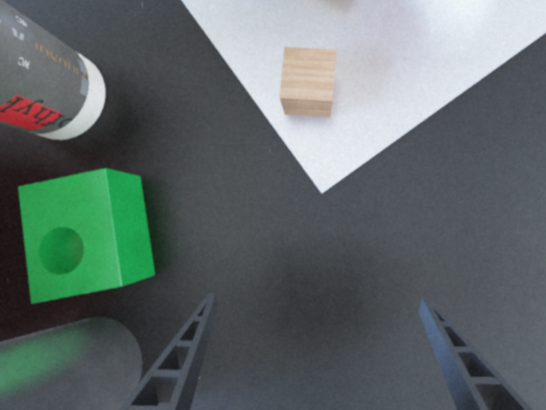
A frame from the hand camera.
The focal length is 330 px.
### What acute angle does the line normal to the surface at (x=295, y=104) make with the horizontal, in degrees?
0°

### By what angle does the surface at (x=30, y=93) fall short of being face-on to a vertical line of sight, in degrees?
90°

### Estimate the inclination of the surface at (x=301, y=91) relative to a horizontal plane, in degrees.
0°

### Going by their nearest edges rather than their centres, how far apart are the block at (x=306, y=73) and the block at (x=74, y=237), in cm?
10 centimetres

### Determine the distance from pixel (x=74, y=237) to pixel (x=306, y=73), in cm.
15 centimetres

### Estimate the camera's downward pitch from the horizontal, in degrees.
82°

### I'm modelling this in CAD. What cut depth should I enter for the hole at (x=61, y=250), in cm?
1 centimetre

